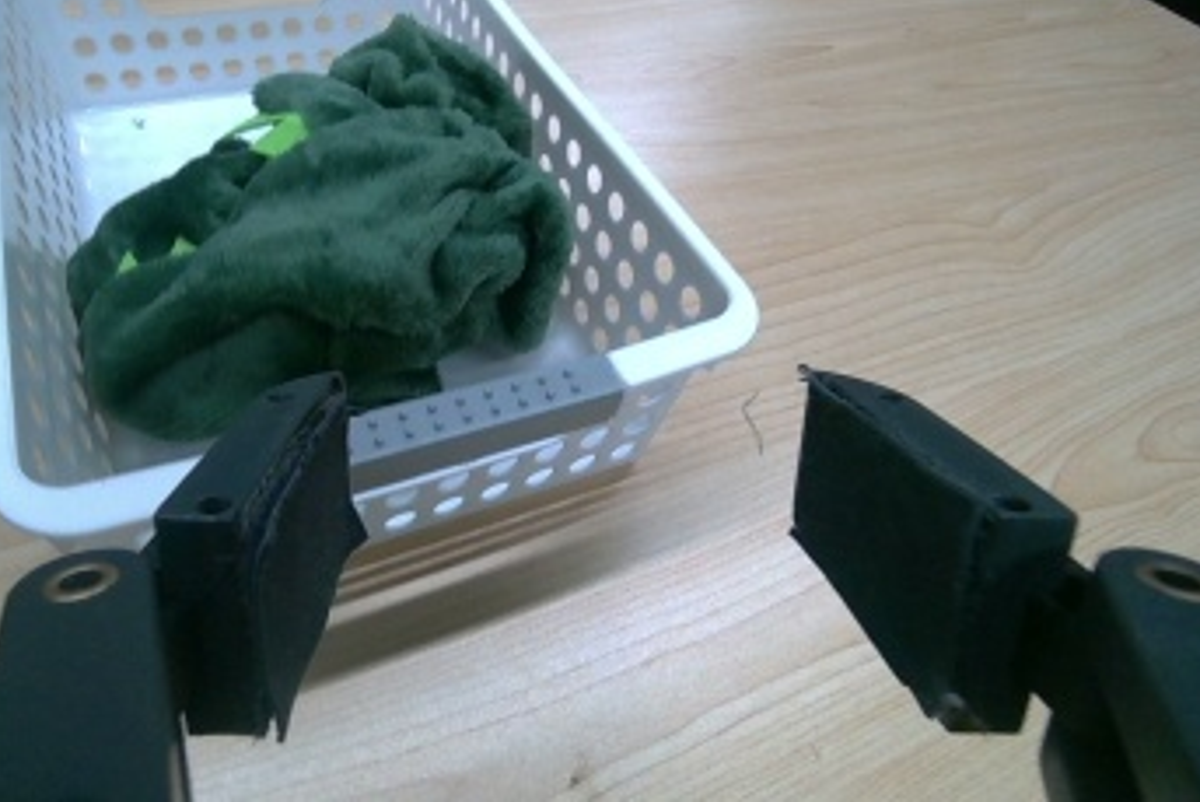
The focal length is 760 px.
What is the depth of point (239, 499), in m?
0.070
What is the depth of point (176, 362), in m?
0.193
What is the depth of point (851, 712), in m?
0.205
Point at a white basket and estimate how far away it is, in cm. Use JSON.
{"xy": [106, 82], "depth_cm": 31.8}
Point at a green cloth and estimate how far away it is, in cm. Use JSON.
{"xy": [358, 253], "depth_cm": 17.5}
